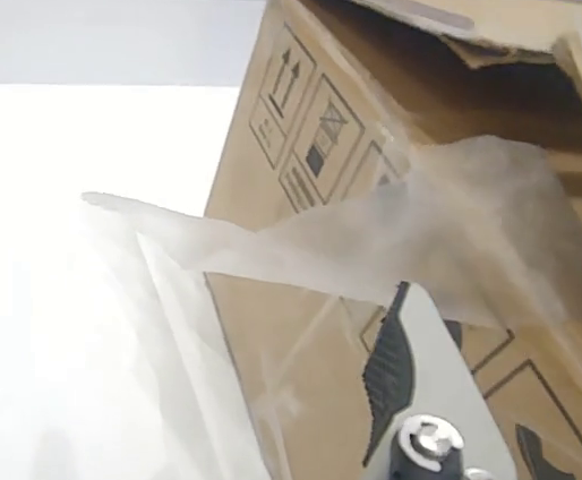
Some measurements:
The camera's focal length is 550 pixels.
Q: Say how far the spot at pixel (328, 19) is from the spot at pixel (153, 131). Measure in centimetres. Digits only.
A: 22.8
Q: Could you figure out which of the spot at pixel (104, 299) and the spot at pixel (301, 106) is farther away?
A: spot at pixel (104, 299)
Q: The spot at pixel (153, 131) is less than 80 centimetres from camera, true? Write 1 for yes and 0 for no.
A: 1
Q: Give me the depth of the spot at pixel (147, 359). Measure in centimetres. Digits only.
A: 26.9
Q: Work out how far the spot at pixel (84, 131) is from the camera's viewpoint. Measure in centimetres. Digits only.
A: 38.0
